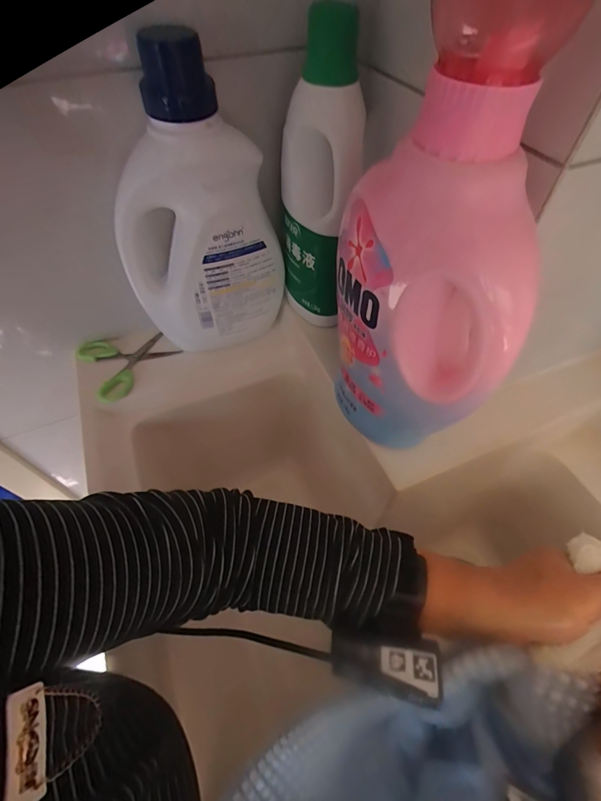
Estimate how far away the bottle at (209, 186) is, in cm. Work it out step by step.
Endpoints: (153, 26), (219, 347)
Actual span ~ 36.2 cm
Span in the image = sqrt((219 - 153)**2 + (347 - 26)**2) = 328 px
Focal length ~ 370 px
Depth = focal length * actual span / span in the image = 370 * 36.2 / 328 = 40.8 cm
